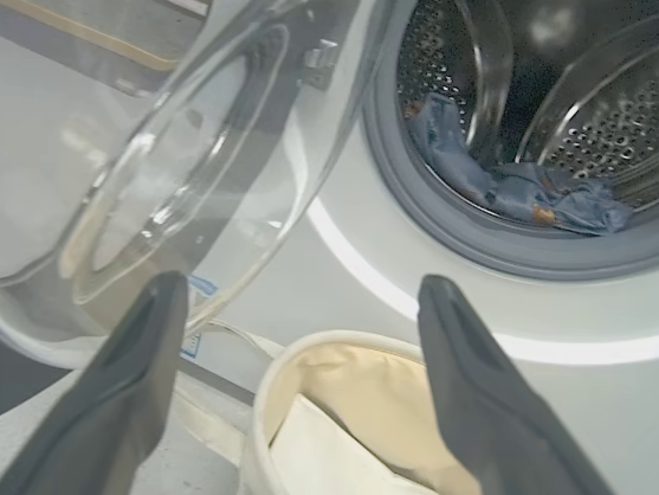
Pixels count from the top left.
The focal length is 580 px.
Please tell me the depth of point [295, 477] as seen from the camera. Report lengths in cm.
52.8 centimetres
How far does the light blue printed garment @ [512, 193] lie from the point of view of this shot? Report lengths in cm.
57.8 centimetres
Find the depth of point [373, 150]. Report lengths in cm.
51.2 centimetres
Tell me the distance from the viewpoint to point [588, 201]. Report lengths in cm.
55.9 centimetres
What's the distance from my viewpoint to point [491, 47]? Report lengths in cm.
75.4 centimetres
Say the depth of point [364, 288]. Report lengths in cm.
56.4 centimetres
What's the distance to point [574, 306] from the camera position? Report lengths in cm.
53.2 centimetres
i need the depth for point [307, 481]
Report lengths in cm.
53.6 centimetres
